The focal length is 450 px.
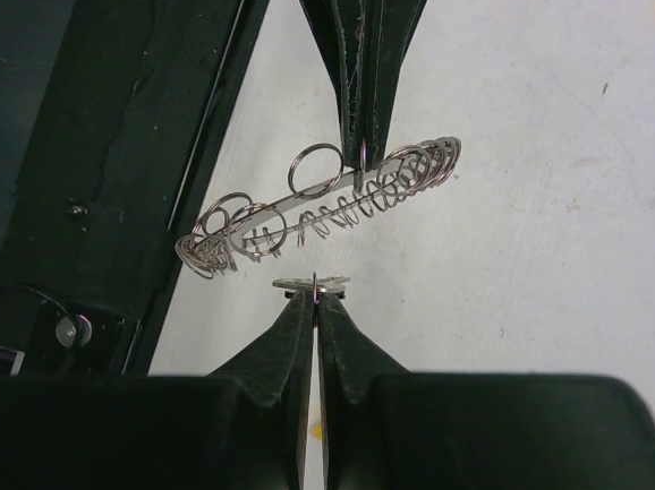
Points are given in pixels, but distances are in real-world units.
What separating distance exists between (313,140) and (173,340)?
0.734ft

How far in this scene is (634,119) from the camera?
46.0 centimetres

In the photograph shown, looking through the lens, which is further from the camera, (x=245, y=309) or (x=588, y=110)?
(x=588, y=110)

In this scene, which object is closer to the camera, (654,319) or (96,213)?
(96,213)

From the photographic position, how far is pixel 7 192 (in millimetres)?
383

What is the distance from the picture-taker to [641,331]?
0.462 m

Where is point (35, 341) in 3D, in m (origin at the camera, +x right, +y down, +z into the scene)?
(-0.252, 0.083, 0.379)

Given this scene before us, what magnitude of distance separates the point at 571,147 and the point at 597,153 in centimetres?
2.9

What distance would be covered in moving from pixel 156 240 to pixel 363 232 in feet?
0.622

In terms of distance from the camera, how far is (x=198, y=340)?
1.331 ft

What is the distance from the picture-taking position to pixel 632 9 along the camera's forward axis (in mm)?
458

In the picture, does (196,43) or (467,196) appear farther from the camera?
(467,196)

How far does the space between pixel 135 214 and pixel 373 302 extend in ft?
0.765

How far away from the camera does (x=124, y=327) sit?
15.61 inches

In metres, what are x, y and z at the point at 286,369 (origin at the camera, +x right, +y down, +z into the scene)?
(-0.008, 0.023, 0.083)

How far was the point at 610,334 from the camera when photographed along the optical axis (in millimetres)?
458

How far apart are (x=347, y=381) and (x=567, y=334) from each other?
1.484 feet

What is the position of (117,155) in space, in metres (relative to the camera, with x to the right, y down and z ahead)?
(-0.187, -0.080, 0.395)

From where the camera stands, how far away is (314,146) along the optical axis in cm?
41.6

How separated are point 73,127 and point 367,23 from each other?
0.356 metres

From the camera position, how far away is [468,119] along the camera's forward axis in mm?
437
